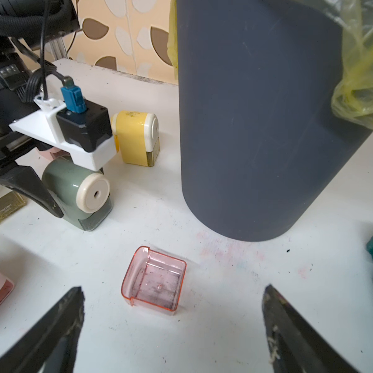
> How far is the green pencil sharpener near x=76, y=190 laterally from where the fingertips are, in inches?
left: 4.5 inches
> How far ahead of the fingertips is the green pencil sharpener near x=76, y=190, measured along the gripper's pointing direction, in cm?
14.8 centimetres
